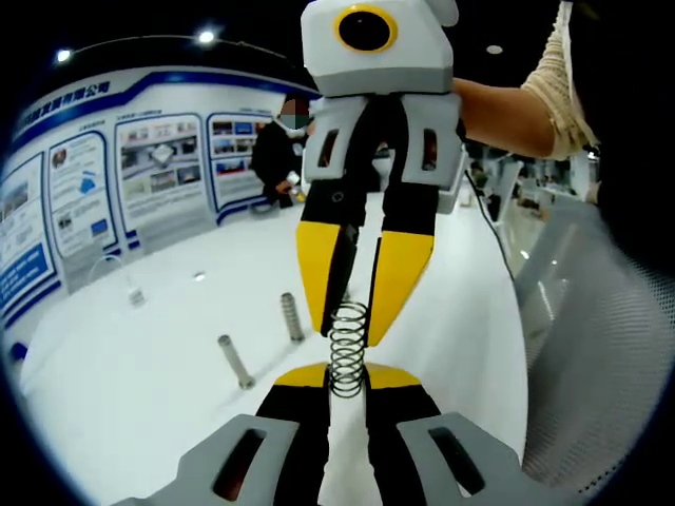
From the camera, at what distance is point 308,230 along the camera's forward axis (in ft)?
0.307

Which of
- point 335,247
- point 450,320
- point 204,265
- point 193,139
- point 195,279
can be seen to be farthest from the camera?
point 193,139

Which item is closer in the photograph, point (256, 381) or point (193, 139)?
point (256, 381)

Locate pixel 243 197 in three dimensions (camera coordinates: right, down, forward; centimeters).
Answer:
(-107.8, -67.2, 222.2)

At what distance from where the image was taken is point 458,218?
2.350 ft

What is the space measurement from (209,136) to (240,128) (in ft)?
1.358

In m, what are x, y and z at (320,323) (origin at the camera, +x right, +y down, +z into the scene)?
(-0.009, 0.027, 0.090)

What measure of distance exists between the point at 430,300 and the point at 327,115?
255 millimetres

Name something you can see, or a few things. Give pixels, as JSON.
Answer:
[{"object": "small metal spring", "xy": [348, 349]}]

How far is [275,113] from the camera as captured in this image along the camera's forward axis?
7.608 feet

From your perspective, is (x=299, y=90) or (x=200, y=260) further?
(x=299, y=90)

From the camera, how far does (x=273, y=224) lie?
91.9 cm

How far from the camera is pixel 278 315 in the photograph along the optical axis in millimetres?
283

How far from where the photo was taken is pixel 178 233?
867 millimetres

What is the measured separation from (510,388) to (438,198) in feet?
0.598

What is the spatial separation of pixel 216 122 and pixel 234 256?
6.946ft

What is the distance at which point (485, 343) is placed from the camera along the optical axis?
18.8 cm

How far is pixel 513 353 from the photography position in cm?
16.3
